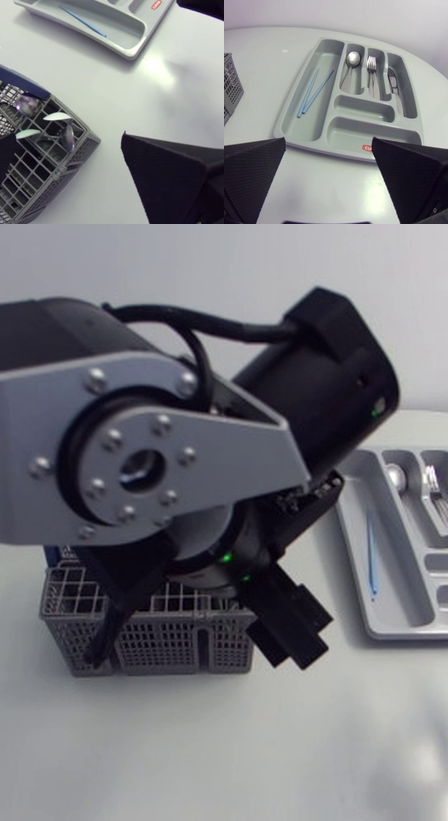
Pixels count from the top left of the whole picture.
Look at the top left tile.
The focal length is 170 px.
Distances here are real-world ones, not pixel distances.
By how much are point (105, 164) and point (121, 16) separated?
283 mm

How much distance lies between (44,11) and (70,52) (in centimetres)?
11.3

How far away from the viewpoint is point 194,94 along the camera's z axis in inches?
11.70

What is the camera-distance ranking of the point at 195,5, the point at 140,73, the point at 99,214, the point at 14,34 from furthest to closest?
the point at 14,34, the point at 140,73, the point at 99,214, the point at 195,5

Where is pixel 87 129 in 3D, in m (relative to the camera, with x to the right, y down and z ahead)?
(-0.026, 0.018, 0.180)

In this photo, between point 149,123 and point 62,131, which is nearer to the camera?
point 62,131

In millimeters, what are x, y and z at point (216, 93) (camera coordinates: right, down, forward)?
(206, -27, 293)

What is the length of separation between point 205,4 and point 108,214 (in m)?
0.33

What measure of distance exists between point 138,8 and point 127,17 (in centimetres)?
6.4

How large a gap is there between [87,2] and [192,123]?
1.074 feet

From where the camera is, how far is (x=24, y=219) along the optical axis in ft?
0.60

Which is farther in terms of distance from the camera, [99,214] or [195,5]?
[99,214]

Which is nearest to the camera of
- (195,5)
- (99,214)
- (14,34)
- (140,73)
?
(195,5)

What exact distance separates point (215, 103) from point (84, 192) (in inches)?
11.17

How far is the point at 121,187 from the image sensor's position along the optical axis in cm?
27.2

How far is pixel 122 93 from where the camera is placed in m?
0.31

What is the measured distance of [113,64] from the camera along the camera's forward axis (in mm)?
324

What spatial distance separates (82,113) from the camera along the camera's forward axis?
30.7 cm

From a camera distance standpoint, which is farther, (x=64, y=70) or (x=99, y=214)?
(x=64, y=70)

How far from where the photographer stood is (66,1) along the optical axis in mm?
367

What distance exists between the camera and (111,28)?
344 mm

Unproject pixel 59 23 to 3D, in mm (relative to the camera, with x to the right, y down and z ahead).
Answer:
(-119, -213, 365)

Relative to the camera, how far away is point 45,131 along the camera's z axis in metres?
0.18
